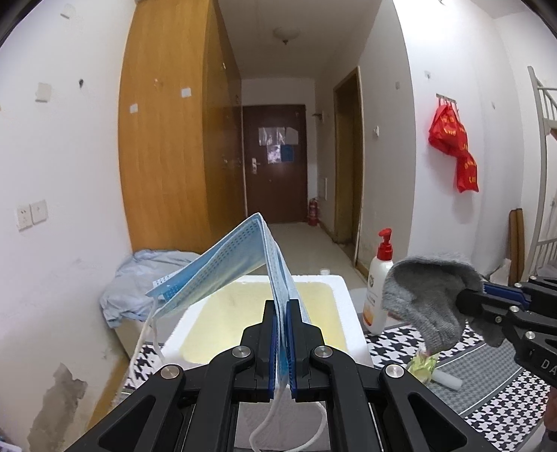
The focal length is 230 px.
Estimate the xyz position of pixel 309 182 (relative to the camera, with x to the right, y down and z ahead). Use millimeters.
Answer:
(514, -744, 3819)

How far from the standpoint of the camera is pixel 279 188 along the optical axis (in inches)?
150.12

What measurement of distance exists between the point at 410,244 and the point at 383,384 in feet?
5.023

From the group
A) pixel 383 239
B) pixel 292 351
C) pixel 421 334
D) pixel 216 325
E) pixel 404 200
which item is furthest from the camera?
pixel 404 200

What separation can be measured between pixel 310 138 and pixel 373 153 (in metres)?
2.060

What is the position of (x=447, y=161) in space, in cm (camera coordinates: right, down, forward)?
(112.2, -46.2, 120.0)

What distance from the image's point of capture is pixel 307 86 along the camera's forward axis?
3.392 m

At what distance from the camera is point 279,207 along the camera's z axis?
3896 millimetres

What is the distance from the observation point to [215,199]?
1544mm

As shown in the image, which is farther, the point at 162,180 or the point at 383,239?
the point at 162,180

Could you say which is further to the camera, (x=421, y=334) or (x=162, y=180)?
(x=162, y=180)

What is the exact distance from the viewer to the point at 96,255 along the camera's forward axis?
945 millimetres

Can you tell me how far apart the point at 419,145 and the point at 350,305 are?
136.9 centimetres

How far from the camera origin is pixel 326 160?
316.0 centimetres

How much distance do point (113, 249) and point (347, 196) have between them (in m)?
2.539

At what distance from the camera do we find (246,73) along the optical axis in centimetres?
308.8

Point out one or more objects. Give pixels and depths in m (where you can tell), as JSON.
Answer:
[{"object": "open white foam box", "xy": [348, 312], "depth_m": 0.214}, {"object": "grey knitted sock", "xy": [425, 297], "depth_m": 0.128}, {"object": "white pump bottle", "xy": [378, 289]}, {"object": "folded blue face mask", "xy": [238, 263], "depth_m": 0.151}]

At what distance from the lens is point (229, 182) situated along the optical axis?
2211 mm
